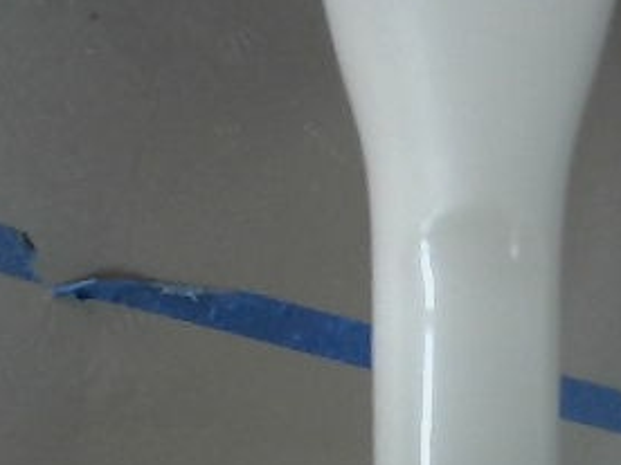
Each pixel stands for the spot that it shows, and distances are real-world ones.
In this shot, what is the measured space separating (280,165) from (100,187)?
34 millimetres

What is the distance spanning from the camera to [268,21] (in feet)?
0.633

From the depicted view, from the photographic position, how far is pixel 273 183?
0.202 metres

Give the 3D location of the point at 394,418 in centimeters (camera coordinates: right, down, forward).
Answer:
(1.1, 2.4, 13.2)

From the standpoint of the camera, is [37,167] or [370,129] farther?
[37,167]

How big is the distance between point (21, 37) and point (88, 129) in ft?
0.064

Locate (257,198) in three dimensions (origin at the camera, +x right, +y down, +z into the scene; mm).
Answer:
(-10, -6, 204)

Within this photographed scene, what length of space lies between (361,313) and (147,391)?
47 mm

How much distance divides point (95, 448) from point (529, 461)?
0.118 m

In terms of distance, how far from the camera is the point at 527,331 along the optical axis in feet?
0.426

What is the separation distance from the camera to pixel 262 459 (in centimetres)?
22.2

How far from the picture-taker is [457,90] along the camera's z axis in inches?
4.98

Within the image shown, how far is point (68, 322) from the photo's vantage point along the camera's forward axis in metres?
0.212

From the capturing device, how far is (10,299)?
211mm

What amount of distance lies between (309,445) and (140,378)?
38mm

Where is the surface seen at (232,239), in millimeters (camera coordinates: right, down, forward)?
(-15, 1, 206)

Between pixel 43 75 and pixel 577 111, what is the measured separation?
10.4cm

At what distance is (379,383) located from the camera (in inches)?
5.33

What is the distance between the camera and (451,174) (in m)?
0.128

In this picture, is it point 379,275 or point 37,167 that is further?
point 37,167
